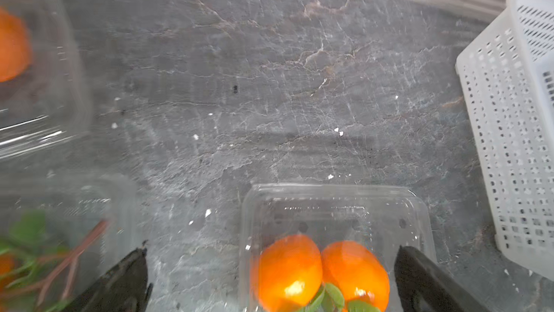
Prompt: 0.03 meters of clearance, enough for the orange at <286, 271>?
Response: no

